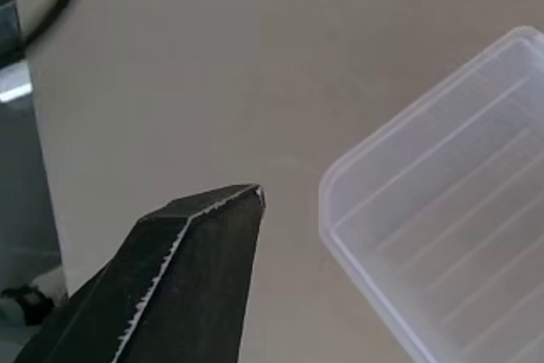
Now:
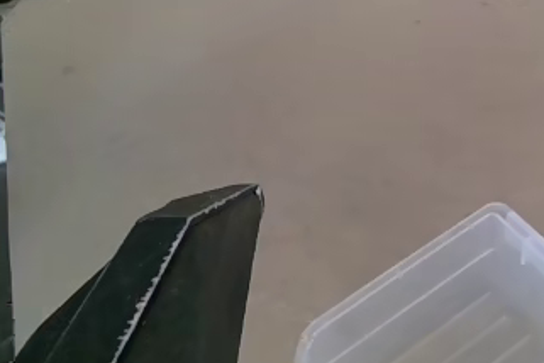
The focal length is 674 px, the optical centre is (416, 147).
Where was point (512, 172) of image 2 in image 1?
out of view
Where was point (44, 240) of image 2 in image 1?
[72, 126]
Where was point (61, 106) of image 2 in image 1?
out of view
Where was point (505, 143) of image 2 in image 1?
out of view
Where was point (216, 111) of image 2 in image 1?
out of view
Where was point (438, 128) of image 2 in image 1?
out of view
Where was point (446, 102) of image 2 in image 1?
out of view
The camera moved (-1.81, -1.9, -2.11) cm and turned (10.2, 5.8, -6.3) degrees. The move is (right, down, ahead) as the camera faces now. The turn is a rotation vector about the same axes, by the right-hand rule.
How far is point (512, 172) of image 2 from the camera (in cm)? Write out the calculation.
Same point in image 1: out of view, so can't triangulate
Depth ≈ 33.9 cm
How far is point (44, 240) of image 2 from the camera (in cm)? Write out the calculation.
Same point in image 1: (72, 126)
Lens distortion: small
Without the rotation = (72, 126) rotated by (-10.2, -5.8, 6.3) degrees = (-23, 205)
Parallax in x = -23 - 44 = -67 px
Pixels from centre = -23 - 416 = -439 px
Depth = (focal length · move right - pixels from centre · move ahead) / parallax = (674 · (-1.81) - (-439) · (-2.11)) / (-67) = (-1219.94 - 926.29) / (-67) = -2146.23 / (-67) = 32.0 cm
